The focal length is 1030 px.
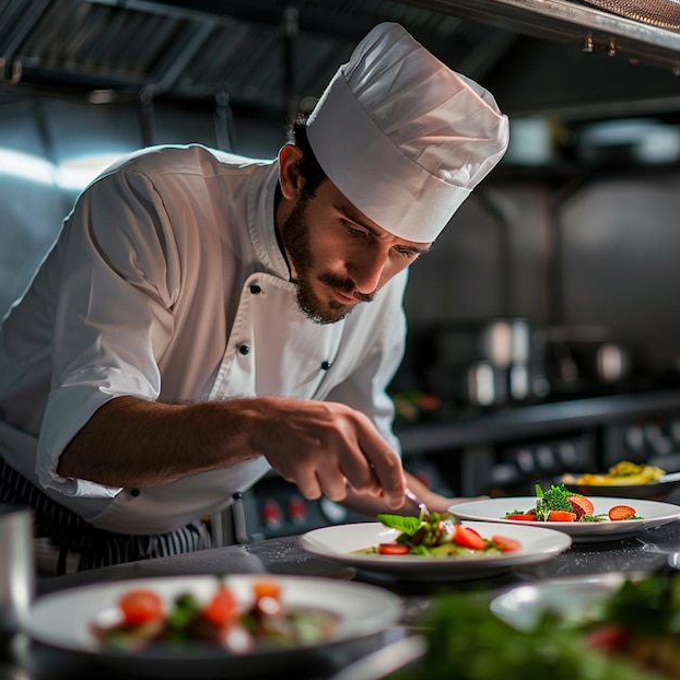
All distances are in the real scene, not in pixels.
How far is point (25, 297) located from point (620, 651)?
4.82 ft

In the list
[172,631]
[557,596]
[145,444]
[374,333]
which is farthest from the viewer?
[374,333]

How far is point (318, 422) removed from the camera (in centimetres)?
122

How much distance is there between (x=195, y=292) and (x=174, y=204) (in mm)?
170

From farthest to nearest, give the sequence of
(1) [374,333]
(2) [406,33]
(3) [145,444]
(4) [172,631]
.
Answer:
(1) [374,333]
(2) [406,33]
(3) [145,444]
(4) [172,631]

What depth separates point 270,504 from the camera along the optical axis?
9.50 ft

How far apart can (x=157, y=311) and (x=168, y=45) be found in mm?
1780

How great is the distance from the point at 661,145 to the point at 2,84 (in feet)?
10.3

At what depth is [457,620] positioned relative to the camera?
0.84 m

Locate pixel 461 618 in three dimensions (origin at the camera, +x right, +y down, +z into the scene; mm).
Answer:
(100, 228, 847)

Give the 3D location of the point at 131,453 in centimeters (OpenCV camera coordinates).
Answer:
(-29, 16, 142)

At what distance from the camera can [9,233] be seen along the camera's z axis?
2932mm

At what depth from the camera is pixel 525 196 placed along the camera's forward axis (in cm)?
507

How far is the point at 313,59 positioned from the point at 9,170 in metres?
1.24

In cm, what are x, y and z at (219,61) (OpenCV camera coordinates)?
(-40, -93, 344)

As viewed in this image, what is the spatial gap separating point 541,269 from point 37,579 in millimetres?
4130

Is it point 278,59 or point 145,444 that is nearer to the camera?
point 145,444

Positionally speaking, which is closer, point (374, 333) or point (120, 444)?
point (120, 444)

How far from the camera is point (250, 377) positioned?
201 cm

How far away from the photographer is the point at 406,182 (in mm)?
1806

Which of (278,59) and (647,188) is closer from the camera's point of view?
(278,59)

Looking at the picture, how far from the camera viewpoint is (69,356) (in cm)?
163

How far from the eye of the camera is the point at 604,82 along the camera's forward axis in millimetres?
3842
